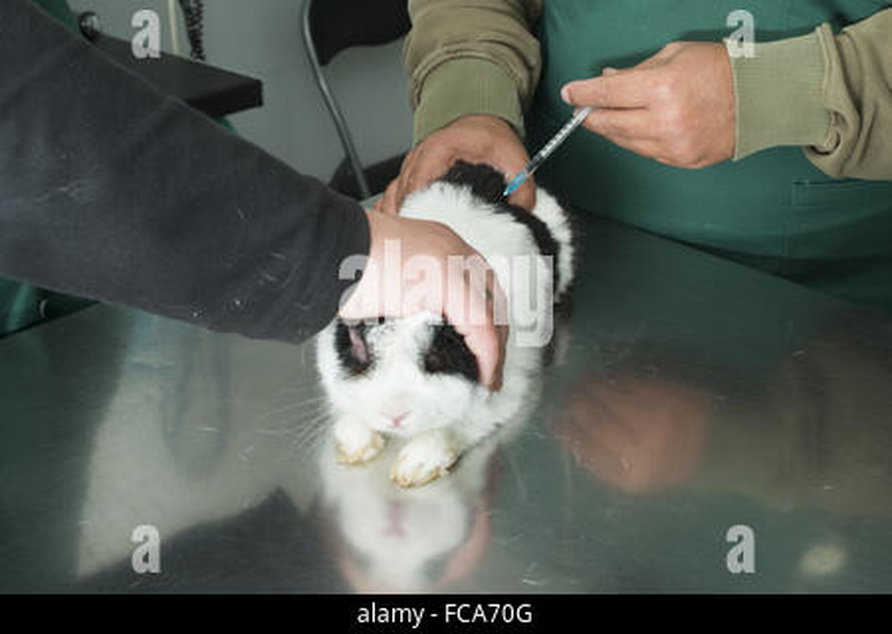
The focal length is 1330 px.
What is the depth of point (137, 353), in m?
1.070
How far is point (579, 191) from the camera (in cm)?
127.6
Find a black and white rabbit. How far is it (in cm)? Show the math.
Position in the image: (433, 353)
Edge pixels: (365, 460), (544, 191)
Apparent size = sqrt((544 - 365)**2 + (460 - 191)**2) = 323 px
True size ~ 23.6 cm
Distance = focal length * true size / apparent size = 1330 * 23.6 / 323 = 97.2 cm
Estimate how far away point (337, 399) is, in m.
0.985
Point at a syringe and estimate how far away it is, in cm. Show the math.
Position in the image: (548, 151)
Edge pixels: (504, 195), (589, 105)
Apparent size = sqrt((589 - 504)**2 + (195 - 105)**2) = 124 px
True size ~ 10.3 cm
Distance = focal length * true size / apparent size = 1330 * 10.3 / 124 = 110.5 cm
